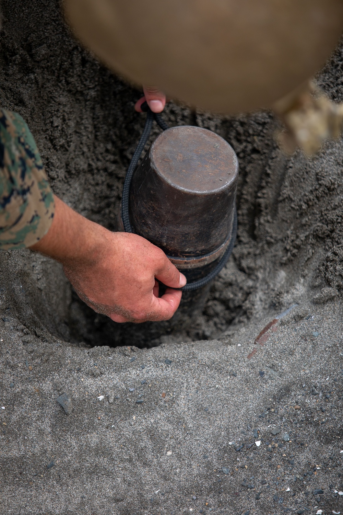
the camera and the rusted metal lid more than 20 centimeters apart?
yep
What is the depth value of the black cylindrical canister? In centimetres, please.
52.2
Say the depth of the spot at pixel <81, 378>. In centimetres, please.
53.6
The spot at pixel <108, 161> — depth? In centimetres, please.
80.2
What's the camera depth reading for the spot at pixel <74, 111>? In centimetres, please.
71.1
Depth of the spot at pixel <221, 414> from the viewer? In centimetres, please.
52.7
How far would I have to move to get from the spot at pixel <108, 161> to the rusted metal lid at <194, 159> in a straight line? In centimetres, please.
29.7
